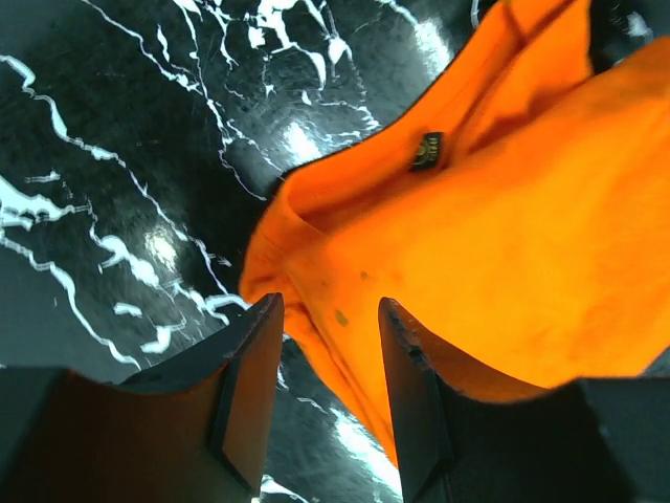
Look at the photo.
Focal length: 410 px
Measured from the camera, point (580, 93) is 189 mm away.
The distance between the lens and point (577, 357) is 226 mm.
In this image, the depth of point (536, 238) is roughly 200 mm.
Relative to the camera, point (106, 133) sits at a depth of 160 mm.
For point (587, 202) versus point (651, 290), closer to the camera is point (587, 202).
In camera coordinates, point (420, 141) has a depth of 189 mm.
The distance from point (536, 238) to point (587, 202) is 33 mm.
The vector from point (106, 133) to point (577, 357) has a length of 257 mm.
